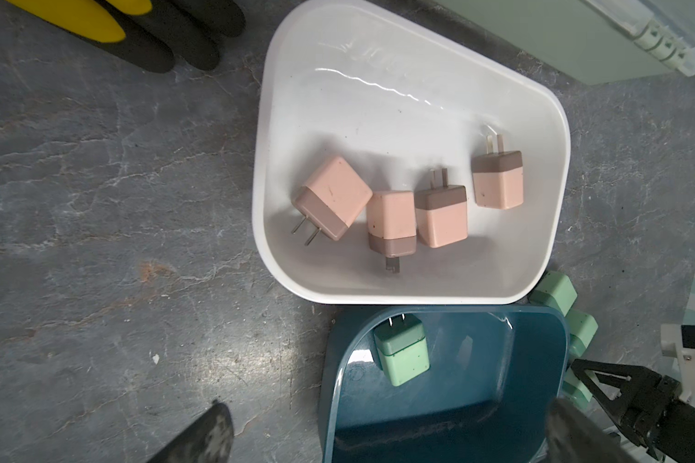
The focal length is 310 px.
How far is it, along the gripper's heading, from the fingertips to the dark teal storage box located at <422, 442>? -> 13.5 centimeters or so.
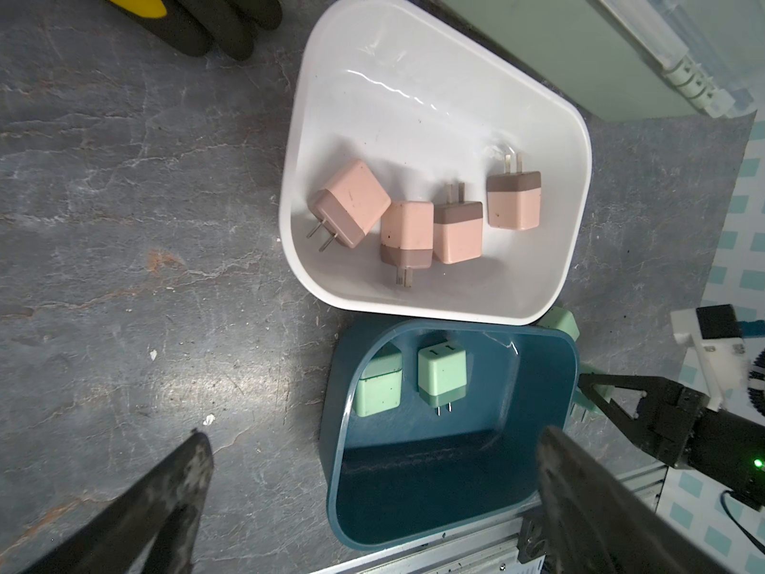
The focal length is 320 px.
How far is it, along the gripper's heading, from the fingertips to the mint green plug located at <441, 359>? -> 16.3 centimeters or so.
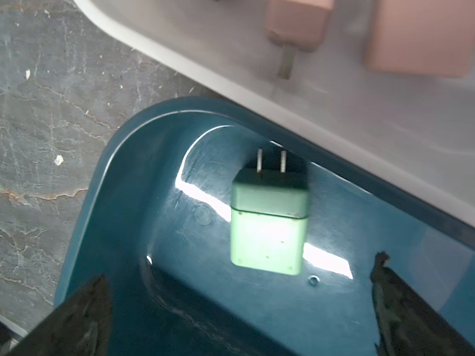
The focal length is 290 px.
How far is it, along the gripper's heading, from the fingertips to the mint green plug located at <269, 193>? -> 6.1 centimeters or so.
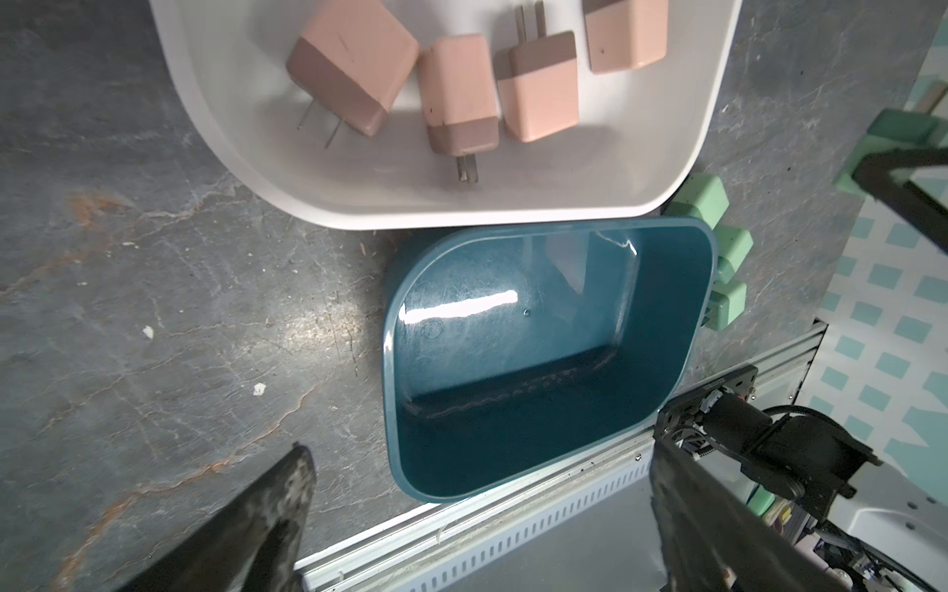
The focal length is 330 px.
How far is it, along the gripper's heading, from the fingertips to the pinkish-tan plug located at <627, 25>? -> 16.6 centimeters or so.
